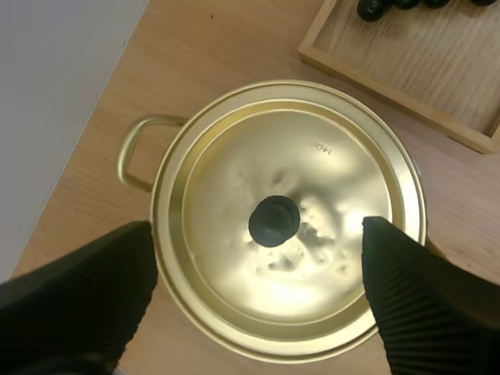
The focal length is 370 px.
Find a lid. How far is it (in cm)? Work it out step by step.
Location: (304, 169)
Edge pixels: (215, 341), (351, 97)
Apparent span = sqrt((351 - 215)^2 + (341 - 97)^2) = 279 px
Real span ≈ 17.2 cm
Depth = focal length * real span / apparent span = 370 * 17.2 / 279 = 22.8 cm
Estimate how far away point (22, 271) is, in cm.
33.0
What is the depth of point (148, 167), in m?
0.315
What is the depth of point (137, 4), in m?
0.315
